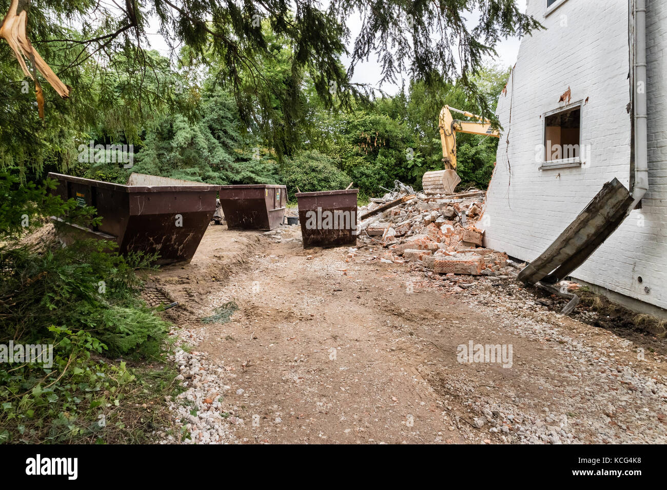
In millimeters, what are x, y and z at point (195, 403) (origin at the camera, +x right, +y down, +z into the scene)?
(-1086, 1243, 2732)

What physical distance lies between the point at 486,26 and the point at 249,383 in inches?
163

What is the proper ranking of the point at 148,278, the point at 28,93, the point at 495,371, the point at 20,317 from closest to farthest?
the point at 20,317
the point at 495,371
the point at 28,93
the point at 148,278

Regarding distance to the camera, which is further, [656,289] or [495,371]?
[656,289]

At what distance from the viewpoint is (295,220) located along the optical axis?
48.3 feet

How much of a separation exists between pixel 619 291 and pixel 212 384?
5548 millimetres

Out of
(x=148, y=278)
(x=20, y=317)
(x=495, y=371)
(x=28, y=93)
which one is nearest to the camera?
(x=20, y=317)

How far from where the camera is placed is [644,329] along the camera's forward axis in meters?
4.38

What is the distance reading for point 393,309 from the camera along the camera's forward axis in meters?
5.19

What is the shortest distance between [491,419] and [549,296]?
3.78 metres

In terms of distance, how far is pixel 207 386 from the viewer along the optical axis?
9.86 ft

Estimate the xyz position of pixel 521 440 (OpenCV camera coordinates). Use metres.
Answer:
(1.33, 1.39, 2.46)

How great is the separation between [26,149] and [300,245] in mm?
6603

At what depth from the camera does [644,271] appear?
4.61m

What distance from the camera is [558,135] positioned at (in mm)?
6953

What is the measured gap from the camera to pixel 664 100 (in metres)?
4.40

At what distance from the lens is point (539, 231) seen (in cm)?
677

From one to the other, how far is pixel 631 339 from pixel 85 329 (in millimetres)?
5784

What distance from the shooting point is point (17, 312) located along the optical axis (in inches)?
104

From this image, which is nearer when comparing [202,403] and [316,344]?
[202,403]

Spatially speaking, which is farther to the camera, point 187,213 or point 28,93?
point 187,213

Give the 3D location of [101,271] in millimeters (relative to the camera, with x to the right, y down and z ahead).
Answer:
(-2218, 252, 3324)

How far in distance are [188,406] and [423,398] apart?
74.4 inches
